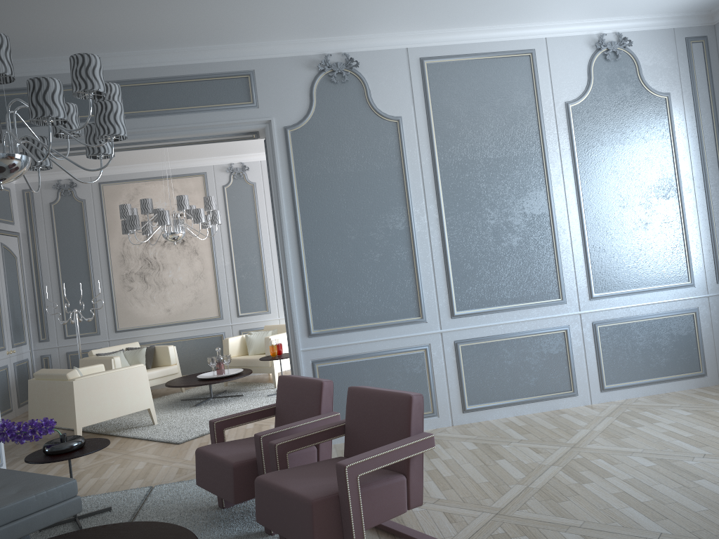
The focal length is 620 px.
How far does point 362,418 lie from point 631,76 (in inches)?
133

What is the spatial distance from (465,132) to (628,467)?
2.40m

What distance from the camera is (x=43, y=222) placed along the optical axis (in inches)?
295

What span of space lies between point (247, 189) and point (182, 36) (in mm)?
3929

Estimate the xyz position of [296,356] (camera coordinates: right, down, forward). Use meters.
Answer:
(-0.43, 0.67, 4.22)

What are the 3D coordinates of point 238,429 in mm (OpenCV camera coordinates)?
(-970, 1367, 4988)

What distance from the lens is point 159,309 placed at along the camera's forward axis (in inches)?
300

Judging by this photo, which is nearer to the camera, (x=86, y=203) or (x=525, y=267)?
(x=525, y=267)

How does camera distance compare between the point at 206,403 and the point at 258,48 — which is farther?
the point at 206,403

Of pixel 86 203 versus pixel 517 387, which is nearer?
pixel 517 387

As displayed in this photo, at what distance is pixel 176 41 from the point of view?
3988 millimetres

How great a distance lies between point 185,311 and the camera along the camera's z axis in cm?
766

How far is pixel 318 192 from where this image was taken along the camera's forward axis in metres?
4.26

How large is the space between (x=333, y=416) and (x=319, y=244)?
1.48 metres

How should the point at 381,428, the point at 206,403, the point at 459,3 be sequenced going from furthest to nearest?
the point at 206,403, the point at 459,3, the point at 381,428

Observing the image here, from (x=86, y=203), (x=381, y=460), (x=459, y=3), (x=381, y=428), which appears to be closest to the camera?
(x=381, y=460)

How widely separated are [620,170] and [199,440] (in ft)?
12.3

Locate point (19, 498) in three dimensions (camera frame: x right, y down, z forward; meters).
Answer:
(-1.43, 1.01, 2.62)

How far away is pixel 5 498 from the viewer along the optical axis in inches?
104

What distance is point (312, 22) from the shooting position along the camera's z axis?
3.94m

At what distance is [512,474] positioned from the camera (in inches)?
128

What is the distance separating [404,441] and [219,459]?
98cm

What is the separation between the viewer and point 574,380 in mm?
4429
